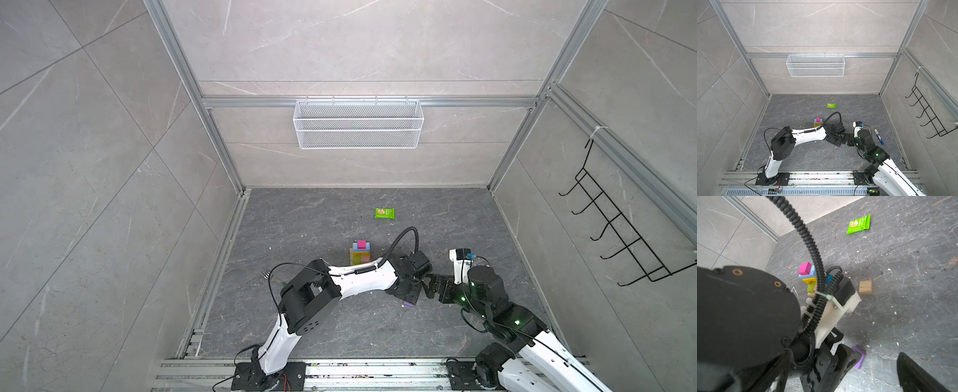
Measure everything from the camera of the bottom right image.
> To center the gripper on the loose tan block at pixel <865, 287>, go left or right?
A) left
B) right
B
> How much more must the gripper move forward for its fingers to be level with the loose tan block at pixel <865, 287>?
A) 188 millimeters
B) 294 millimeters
A
